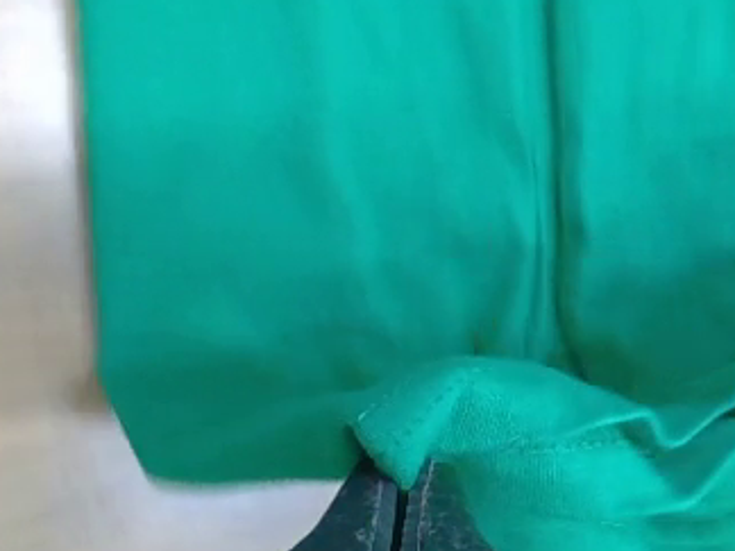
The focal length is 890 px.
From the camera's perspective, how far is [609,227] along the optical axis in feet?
0.92

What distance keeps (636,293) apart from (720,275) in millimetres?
43

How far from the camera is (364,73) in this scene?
0.783 feet

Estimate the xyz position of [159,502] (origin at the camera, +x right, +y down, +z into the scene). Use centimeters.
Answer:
(-5.2, 5.8, 22.5)

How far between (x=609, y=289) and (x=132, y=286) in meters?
0.15

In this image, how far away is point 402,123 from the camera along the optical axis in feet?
0.81

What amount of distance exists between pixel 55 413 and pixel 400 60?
12.5 cm

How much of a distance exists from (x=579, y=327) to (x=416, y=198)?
68 millimetres

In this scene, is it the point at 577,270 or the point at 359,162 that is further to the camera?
the point at 577,270

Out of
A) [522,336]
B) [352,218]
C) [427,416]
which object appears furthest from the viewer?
[522,336]

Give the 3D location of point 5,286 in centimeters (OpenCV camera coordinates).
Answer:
(-8.0, 0.3, 20.5)

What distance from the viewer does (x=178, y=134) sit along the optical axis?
0.22 m

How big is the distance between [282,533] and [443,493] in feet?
0.43

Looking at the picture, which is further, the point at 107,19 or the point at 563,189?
the point at 563,189

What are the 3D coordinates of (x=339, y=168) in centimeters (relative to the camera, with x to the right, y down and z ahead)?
(-0.7, -2.7, 23.7)

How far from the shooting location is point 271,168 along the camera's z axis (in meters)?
0.23

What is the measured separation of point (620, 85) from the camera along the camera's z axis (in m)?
0.28

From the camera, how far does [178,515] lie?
8.94 inches

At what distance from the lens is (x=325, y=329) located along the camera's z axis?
23.7 centimetres

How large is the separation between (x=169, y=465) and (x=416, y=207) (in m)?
0.10

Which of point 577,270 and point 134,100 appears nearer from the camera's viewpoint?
point 134,100

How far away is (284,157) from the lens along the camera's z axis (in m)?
0.23

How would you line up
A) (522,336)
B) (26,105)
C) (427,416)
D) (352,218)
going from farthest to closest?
(522,336) → (352,218) → (26,105) → (427,416)
